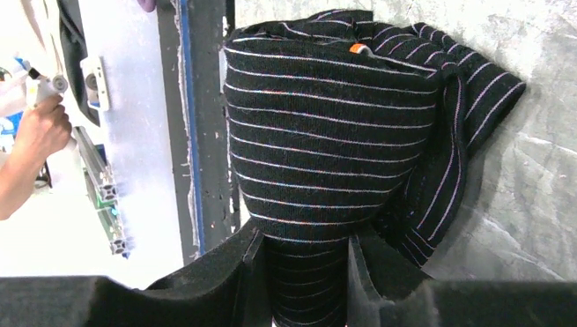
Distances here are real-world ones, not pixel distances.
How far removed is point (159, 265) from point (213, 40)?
1.178ft

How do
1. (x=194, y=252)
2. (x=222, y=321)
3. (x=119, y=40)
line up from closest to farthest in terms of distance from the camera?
(x=222, y=321) → (x=194, y=252) → (x=119, y=40)

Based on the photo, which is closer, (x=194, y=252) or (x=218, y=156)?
(x=218, y=156)

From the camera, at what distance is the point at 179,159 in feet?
1.11

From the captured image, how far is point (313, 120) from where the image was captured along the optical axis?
9.9 cm

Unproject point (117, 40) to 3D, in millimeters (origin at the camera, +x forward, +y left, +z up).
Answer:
(465, 197, 142)

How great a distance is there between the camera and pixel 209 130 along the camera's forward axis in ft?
0.92

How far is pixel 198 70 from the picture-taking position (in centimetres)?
27.5

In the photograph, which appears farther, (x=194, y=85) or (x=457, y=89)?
(x=194, y=85)

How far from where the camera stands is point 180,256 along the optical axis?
406mm

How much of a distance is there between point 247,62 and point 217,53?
0.498 ft

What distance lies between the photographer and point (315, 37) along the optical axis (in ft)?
0.38

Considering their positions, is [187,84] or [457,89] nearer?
[457,89]

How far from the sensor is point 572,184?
0.284ft

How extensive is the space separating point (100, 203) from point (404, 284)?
0.91m

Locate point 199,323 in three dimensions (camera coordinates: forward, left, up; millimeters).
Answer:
(54, 12, -22)

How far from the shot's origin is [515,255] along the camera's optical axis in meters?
0.10

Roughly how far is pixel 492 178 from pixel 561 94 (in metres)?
0.03

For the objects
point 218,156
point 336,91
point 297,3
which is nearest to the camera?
point 336,91

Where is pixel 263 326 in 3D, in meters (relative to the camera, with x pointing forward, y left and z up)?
(0.102, 0.006, -0.043)

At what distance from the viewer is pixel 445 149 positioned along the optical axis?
0.342ft

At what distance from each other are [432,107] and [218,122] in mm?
186

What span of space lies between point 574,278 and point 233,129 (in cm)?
9.8
